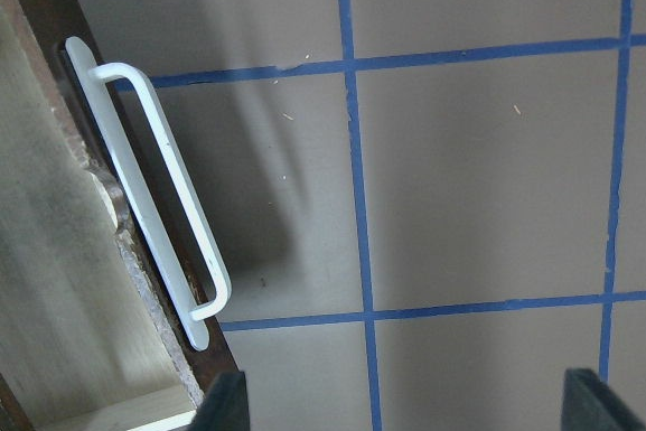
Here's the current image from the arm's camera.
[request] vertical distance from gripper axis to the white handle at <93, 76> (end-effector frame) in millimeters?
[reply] Go 109 mm up.
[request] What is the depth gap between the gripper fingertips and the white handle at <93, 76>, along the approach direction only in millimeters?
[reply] About 167 mm.
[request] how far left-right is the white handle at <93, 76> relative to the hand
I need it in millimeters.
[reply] 174 mm to the left, roughly.
